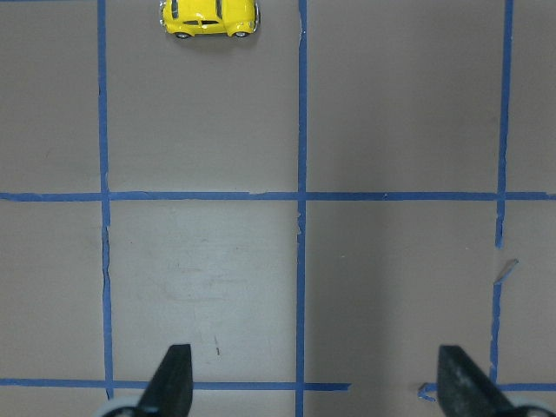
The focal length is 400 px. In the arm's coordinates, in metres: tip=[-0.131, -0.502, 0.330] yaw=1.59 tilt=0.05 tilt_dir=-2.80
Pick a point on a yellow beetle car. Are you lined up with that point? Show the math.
Yellow beetle car: at (186, 19)
Where the gripper would land: (295, 241)
Gap right in the picture: about -0.123 m
Gap up in the picture: about 0.258 m
Picture right, in the arm's axes = (cos(yaw), sin(yaw)) = (cos(1.59), sin(1.59)) = (-0.019, 1.000)
Picture up, in the arm's axes = (-sin(yaw), cos(yaw)) = (-1.000, -0.019)
Move = gap right * picture right + gap up * picture up = -0.123 * (-0.019, 1.000) + 0.258 * (-1.000, -0.019) = (-0.256, -0.128) m
Goal = tip + move = (-0.131, -0.502) + (-0.256, -0.128) = (-0.387, -0.630) m
Length of the move = sqrt((-0.256)^2 + (-0.128)^2) = 0.286 m
Lined up (within 0.02 m)? 0.286 >= 0.02, so no
